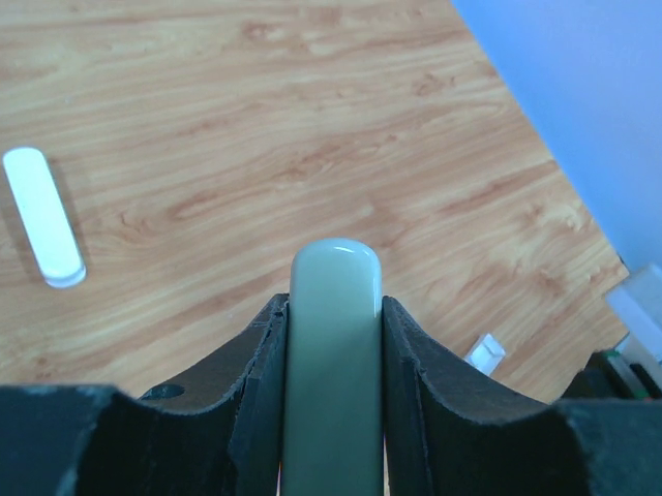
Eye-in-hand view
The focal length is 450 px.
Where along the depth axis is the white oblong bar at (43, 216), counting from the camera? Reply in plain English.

The distance from the camera to the white oblong bar at (43, 216) is 33.4 cm.

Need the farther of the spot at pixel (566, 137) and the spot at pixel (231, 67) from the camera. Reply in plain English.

Between the spot at pixel (566, 137) and the spot at pixel (231, 67), the object deeper in the scene is the spot at pixel (566, 137).

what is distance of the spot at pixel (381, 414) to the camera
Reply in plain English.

The z-distance from the camera to the spot at pixel (381, 414) is 11.6 cm.

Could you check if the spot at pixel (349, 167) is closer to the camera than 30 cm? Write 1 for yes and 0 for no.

0

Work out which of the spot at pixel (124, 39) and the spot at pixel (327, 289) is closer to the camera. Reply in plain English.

Comparing how far the spot at pixel (124, 39) and the spot at pixel (327, 289) are from the camera, the nearer is the spot at pixel (327, 289).

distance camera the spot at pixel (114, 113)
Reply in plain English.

The range from the camera to the spot at pixel (114, 113) is 43.4 cm.

